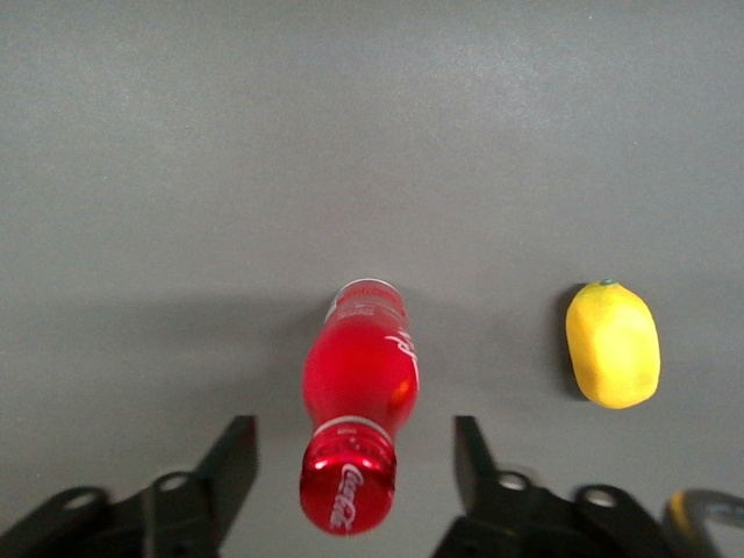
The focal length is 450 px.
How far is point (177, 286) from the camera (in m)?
0.291
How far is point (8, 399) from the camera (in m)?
0.305
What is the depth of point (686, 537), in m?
0.186
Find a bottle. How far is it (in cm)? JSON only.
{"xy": [360, 378], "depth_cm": 15.4}
